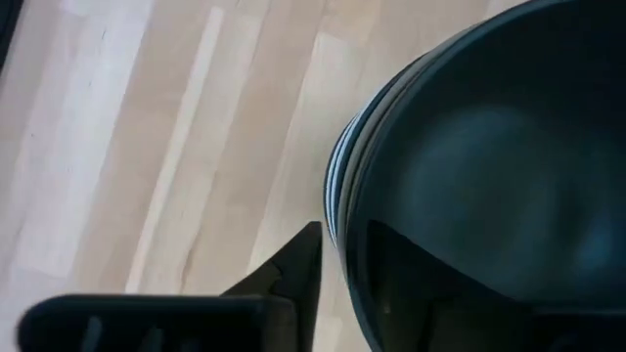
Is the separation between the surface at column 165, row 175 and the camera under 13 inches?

yes

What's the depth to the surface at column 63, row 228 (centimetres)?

It's 25.9 centimetres away.

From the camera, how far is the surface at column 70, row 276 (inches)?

10.2 inches or so.

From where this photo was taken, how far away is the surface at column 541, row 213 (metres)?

Estimated at 0.151 metres.

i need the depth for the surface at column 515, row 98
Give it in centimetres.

Estimated at 13.8 centimetres.

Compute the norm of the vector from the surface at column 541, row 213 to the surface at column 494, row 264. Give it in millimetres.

About 33 millimetres.

